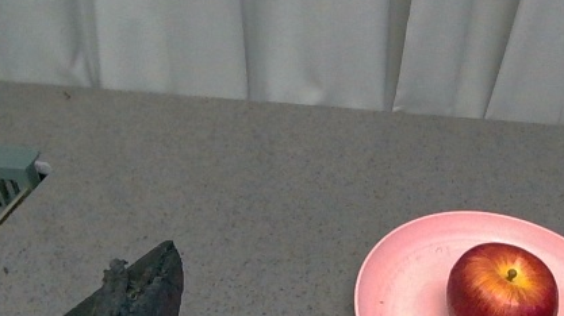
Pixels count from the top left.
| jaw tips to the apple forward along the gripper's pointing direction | 20.0 centimetres |
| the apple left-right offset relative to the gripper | 9.4 centimetres right |
